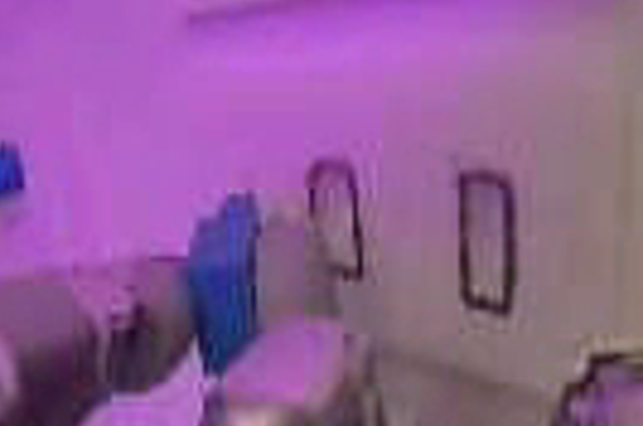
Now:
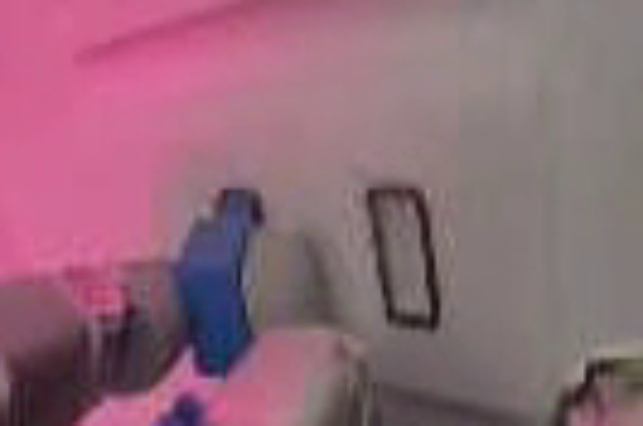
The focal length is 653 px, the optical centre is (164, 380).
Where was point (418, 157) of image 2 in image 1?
[509, 148]
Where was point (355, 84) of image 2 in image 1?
[458, 76]
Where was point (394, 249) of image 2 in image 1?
[477, 233]
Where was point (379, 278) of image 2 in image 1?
[460, 260]
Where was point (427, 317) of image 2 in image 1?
[500, 301]
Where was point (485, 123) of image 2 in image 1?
[573, 125]
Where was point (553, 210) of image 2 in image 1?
[624, 215]
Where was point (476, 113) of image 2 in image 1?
[566, 115]
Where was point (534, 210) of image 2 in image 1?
[608, 210]
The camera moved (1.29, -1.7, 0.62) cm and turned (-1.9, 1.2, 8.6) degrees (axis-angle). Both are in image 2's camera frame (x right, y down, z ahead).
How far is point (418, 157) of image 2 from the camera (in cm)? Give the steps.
In image 1: (509, 148)
Lens distortion: too large to triangulate
Depth ≈ 10.1 cm
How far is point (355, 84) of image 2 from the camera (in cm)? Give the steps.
In image 1: (458, 76)
Lens distortion: too large to triangulate
Depth ≈ 10.5 cm
